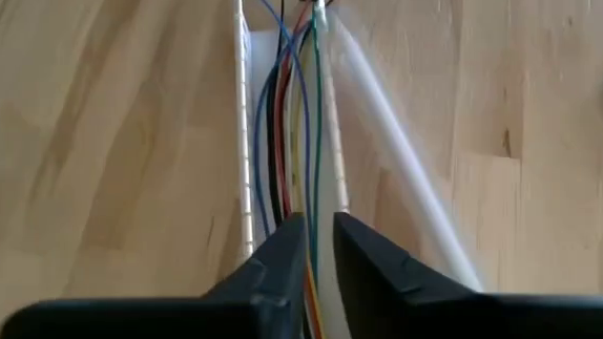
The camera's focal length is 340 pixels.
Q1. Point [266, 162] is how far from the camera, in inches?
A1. Approximately 9 in.

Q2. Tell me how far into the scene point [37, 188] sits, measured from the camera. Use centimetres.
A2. Approximately 22 cm.

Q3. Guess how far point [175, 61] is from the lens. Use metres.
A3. Approximately 0.24 m.

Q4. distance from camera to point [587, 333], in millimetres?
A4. Approximately 36 mm.

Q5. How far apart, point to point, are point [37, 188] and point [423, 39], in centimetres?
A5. Approximately 28 cm.

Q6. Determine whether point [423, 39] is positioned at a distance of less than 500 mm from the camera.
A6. Yes.

